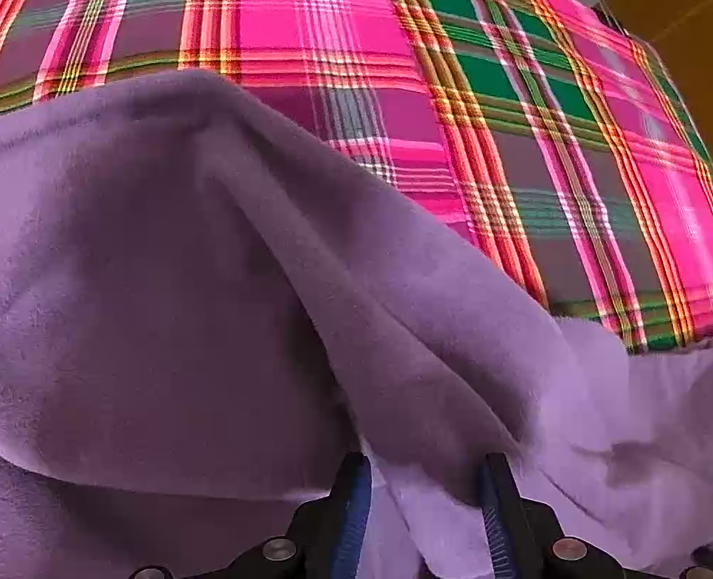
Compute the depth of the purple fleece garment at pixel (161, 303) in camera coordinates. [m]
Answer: 0.132 metres
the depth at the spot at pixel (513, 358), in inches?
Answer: 5.2 inches
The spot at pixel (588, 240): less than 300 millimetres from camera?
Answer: Yes
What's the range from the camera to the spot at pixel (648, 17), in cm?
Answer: 106.3 centimetres
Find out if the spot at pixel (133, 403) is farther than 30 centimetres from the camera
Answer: No
